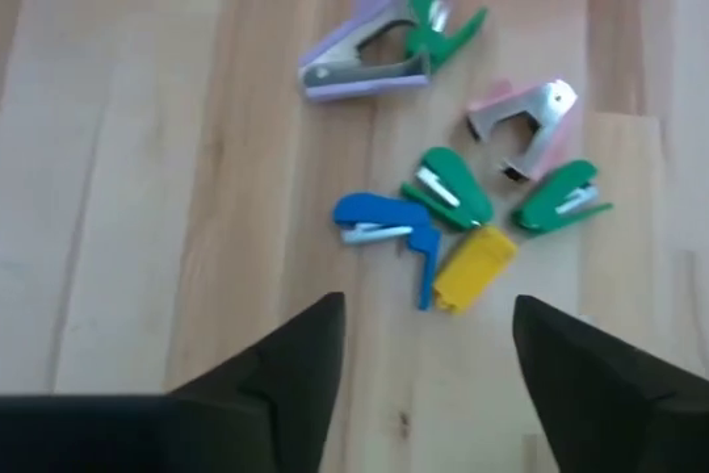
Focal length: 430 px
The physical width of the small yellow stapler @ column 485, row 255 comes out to 18 millimetres.
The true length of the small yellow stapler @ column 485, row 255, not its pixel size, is 40 millimetres.
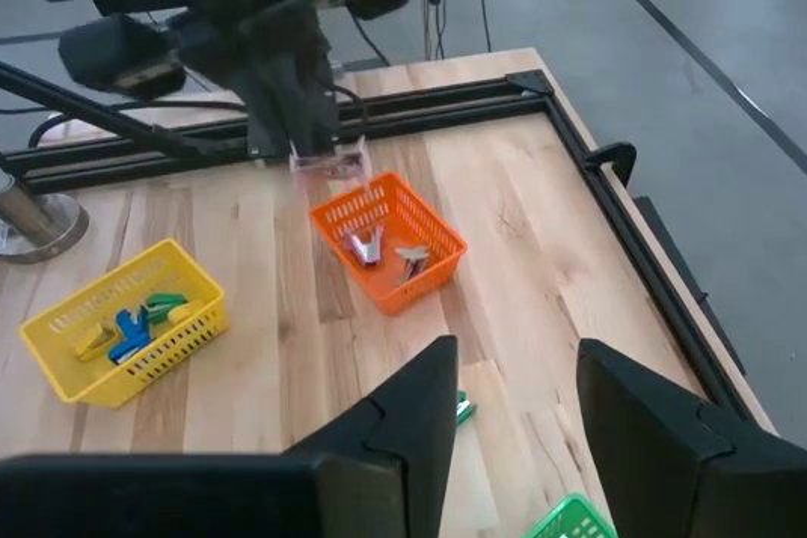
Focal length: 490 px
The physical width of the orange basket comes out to 117 millimetres.
